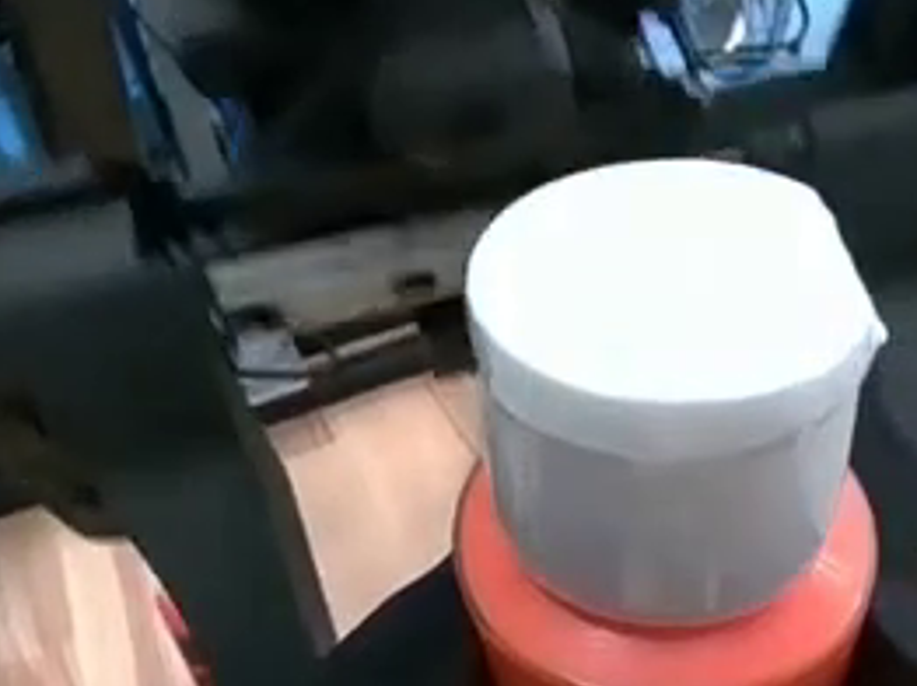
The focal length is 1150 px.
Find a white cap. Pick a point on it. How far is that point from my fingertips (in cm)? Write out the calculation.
Where the fingertips would meet: pixel (680, 612), depth ≈ 10.9 cm
White cap: pixel (680, 330), depth ≈ 6.8 cm
Ahead = object depth − fingertip depth = 6.8 − 10.9 = -4.1 cm
Right of the fingertips ≈ -0.4 cm
Down from the fingertips ≈ -2.4 cm
Distance = √(ahead² + right² + down²) = √((-4.1)² + (-0.4)² + (-2.4)²) = 4.8 cm
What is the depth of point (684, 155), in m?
0.146
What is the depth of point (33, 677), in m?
0.593
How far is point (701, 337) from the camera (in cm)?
6.8
